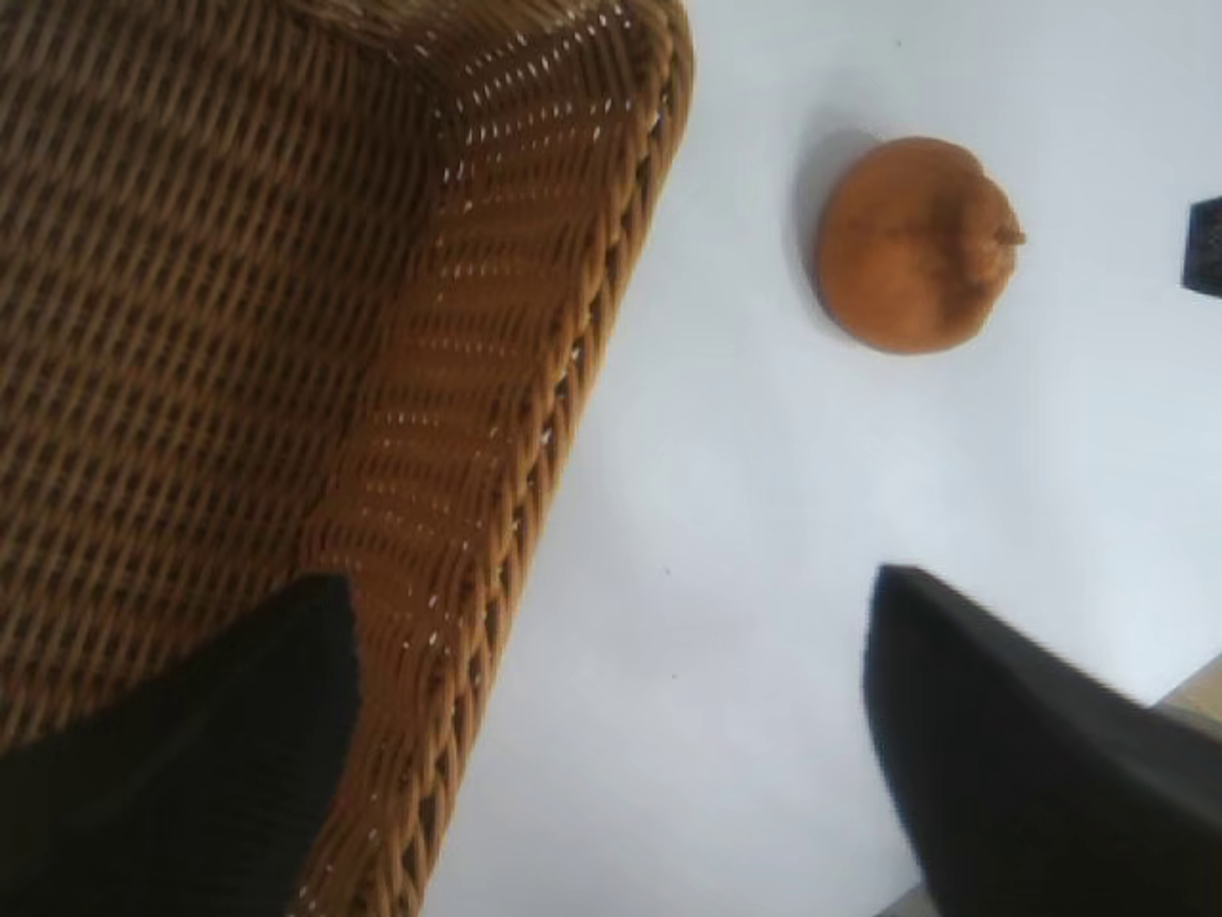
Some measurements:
(1) For a 13 centimeters opening, is the orange narrow enough? Write 1 for yes and 0 for no.
Solution: 1
(2) The orange is how far from the camera, in centimetres? Roughly is fine.
Solution: 38 centimeters.
